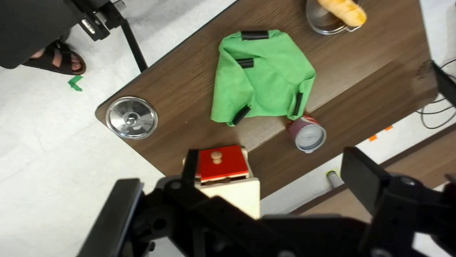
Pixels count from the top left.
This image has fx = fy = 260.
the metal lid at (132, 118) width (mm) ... 100
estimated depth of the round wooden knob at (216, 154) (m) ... 0.54
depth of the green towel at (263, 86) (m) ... 0.52
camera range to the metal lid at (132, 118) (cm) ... 53
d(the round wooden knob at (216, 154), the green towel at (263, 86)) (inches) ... 7
